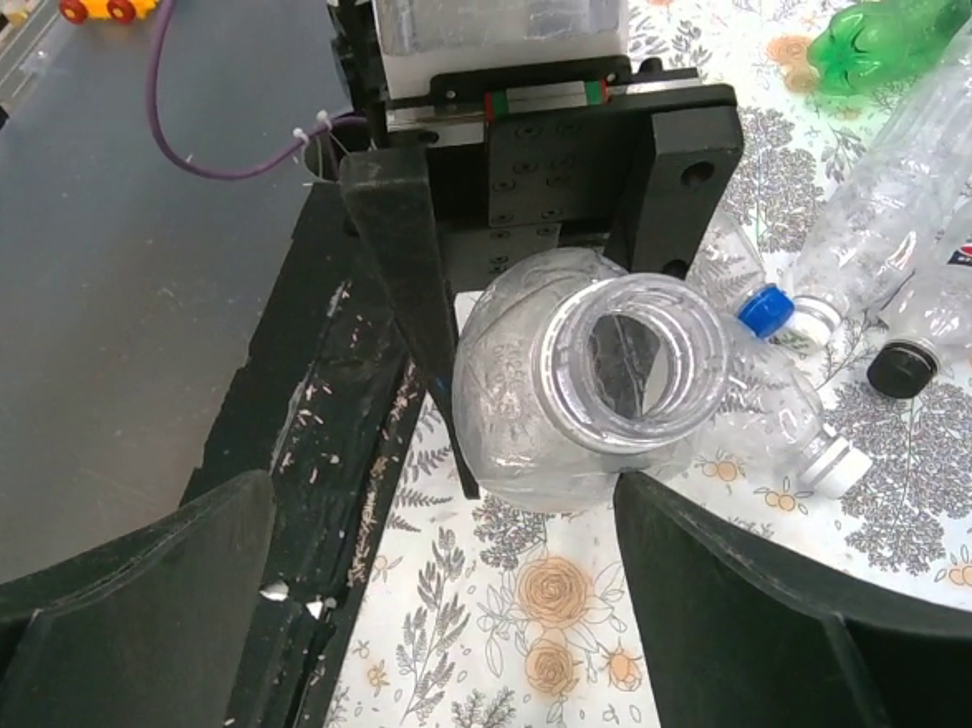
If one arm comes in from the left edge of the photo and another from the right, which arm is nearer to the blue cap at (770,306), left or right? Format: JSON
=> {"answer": "right"}
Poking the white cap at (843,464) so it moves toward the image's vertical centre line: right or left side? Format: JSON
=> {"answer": "right"}
